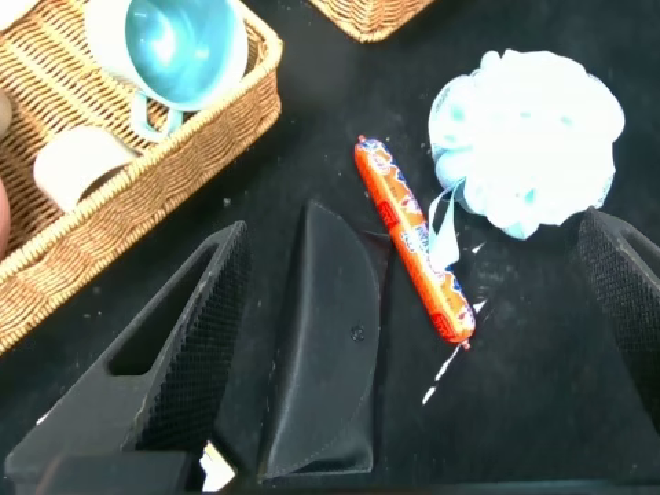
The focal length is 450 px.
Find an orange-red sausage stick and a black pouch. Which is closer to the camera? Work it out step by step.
Orange-red sausage stick: at (413, 255), depth ≈ 31.2 cm
Black pouch: at (326, 343), depth ≈ 26.8 cm
Compare the depths: 26.8 < 31.2
Closer: black pouch
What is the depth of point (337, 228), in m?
0.293
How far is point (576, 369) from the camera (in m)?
0.323
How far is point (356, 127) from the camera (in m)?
0.366
